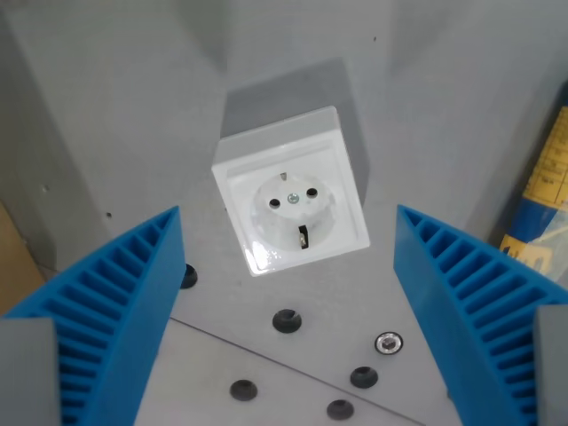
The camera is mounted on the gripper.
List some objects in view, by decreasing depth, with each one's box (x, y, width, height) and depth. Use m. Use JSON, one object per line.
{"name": "metal screw", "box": [375, 332, 28, 23], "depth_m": 0.338}
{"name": "brown cardboard box", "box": [0, 202, 44, 113], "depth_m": 0.297}
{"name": "blue and yellow tube", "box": [501, 102, 67, 179], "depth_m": 0.275}
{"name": "white power socket", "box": [212, 106, 157, 170], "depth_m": 0.260}

